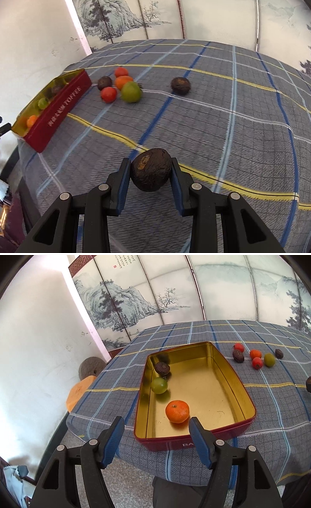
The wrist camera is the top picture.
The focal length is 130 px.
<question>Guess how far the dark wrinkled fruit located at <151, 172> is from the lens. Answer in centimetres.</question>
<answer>roughly 9.8 cm</answer>
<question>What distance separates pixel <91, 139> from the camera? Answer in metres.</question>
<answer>roughly 0.187 m</answer>
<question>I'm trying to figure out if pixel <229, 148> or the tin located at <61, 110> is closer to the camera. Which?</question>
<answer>pixel <229, 148></answer>
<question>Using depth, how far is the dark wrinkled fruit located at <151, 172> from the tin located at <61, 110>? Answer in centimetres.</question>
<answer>roughly 25.1 cm</answer>
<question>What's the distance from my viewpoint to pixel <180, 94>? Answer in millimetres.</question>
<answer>roughly 221 mm</answer>
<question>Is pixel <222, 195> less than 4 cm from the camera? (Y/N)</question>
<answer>N</answer>
